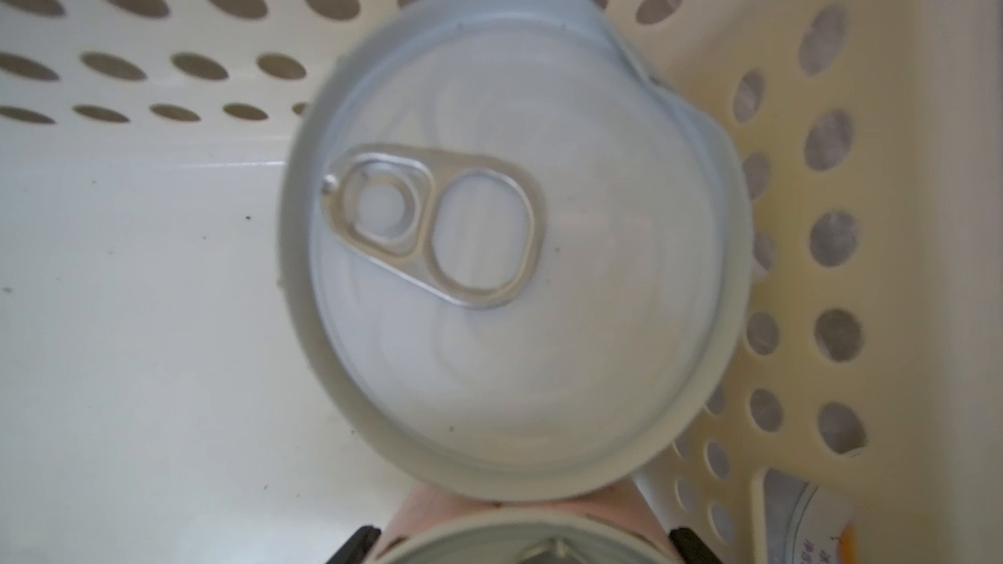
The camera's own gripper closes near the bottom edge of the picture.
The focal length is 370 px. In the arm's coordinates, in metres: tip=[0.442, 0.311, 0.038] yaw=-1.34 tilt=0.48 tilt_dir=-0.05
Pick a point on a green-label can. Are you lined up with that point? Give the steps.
Green-label can: at (510, 275)
Where the gripper would land: (504, 498)
Offset right in the picture ≈ -0.005 m
Offset up in the picture ≈ 0.060 m
Picture right, in the arm's axes = (cos(yaw), sin(yaw)) = (cos(-1.34), sin(-1.34)) = (0.229, -0.973)
Picture up, in the arm's axes = (-sin(yaw), cos(yaw)) = (0.973, 0.229)
Move = offset right × picture right + offset up × picture up = -0.005 × (0.229, -0.973) + 0.060 × (0.973, 0.229) = (0.057, 0.019) m
New position = tip + move = (0.442, 0.311) + (0.057, 0.019) = (0.499, 0.330) m
Distance to move = √(0.057² + 0.019²) = 0.060 m
Lined up (within 0.02 m)? 0.060 ≥ 0.02, so no
